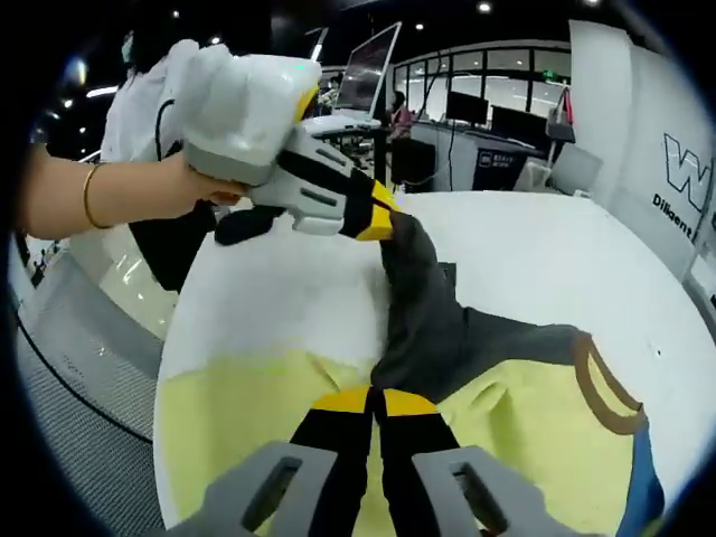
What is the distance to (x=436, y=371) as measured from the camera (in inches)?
6.27

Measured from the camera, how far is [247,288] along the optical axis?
237mm

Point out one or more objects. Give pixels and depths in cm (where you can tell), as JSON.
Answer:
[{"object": "brown-trimmed neckline", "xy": [611, 392]}, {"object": "dark grey sleeve", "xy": [421, 301]}, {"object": "yellow T-shirt", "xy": [516, 425], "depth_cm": 12.1}]

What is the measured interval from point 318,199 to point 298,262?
0.434 feet

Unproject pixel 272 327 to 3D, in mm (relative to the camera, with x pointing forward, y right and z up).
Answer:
(198, -88, -43)

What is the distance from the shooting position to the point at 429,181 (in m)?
2.170

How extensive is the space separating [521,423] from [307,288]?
9.03 inches

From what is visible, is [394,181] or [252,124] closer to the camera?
[252,124]

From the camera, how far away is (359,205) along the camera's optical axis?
169mm

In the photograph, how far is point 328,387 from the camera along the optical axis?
155 millimetres

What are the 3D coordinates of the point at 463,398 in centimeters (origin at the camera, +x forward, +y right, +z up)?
(14.4, 6.7, -8.5)

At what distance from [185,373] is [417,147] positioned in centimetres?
250.7

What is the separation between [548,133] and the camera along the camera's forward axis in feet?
4.636

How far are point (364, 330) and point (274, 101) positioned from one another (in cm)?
17.6

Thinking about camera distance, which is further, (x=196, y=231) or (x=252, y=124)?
(x=196, y=231)

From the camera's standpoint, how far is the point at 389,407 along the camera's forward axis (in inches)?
3.31

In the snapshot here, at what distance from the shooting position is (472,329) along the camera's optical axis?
0.608ft

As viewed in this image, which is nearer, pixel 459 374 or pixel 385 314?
pixel 459 374
